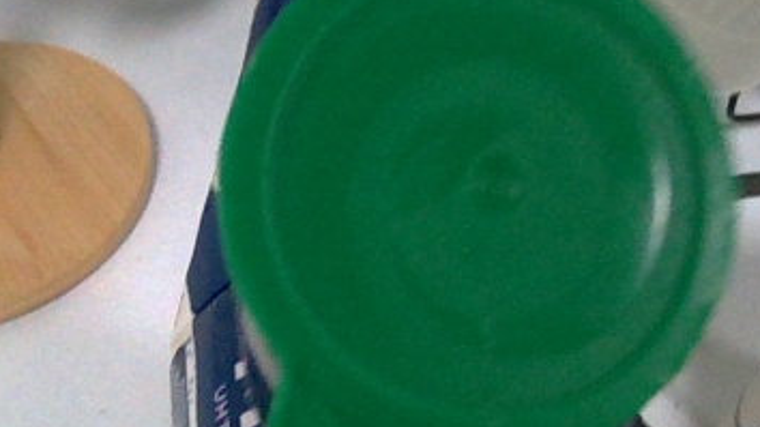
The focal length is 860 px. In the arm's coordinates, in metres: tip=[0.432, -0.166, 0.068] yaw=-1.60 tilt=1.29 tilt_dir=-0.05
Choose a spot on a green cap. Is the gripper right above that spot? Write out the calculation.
Green cap: pixel (475, 183)
Spot straight below the gripper: (467, 386)
Error right in the picture ≈ -0.007 m
Error up in the picture ≈ -0.013 m (as if seen from straight overhead; perspective puts the point's pixel above the landing spot)
Picture right, in the arm's axes = (cos(yaw), sin(yaw)) = (cos(-1.60), sin(-1.60)) = (-0.029, -1.000)
Picture up, in the arm's axes = (-sin(yaw), cos(yaw)) = (1.000, -0.029)
Move = error right × picture right + error up × picture up = -0.007 × (-0.029, -1.000) + (-0.013) × (1.000, -0.029) = (-0.013, 0.007) m
Target = tip + move = (0.432, -0.166) + (-0.013, 0.007) = (0.419, -0.159) m
Length of the move = √((-0.013)² + 0.007²) = 0.015 m
Lined up (within 0.02 m)? 0.015 < 0.02, so yes
